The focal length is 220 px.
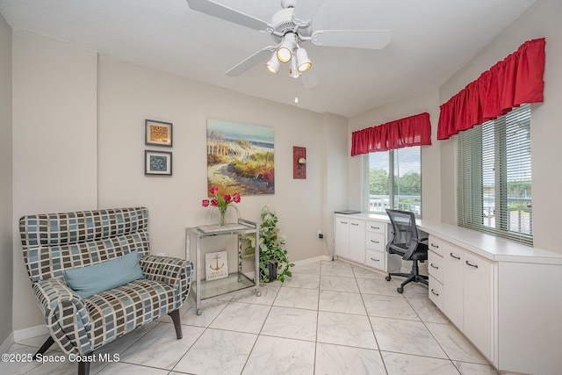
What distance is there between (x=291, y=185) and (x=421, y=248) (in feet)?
6.13

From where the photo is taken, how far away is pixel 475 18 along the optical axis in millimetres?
1709

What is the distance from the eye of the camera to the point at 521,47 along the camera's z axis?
1.62 metres

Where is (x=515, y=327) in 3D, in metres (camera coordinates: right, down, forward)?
(1.49, 0.89, 1.43)

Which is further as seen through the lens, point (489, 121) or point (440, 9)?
point (489, 121)

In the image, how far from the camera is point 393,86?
2857 millimetres

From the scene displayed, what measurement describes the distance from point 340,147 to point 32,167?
380 centimetres

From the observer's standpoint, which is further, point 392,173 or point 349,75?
point 392,173

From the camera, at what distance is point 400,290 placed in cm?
258

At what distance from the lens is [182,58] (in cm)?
224

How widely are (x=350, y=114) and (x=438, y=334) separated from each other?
324 centimetres

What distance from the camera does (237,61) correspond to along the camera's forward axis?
227 cm

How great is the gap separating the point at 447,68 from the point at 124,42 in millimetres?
3247

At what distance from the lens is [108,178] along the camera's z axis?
221 cm

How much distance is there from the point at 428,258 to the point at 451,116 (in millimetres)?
1606

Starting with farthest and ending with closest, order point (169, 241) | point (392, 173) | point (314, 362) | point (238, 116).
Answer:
point (392, 173) → point (238, 116) → point (169, 241) → point (314, 362)

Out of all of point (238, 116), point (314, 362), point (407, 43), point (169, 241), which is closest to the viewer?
point (314, 362)

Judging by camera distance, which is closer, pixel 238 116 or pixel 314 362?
pixel 314 362

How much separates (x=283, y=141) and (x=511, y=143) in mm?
2470

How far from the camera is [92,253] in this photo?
1.88 meters

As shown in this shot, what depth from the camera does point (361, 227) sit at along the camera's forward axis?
336 centimetres

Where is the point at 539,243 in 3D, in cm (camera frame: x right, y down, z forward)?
(181, 39, 157)

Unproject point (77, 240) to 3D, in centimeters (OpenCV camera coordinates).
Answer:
(-168, 43, 185)
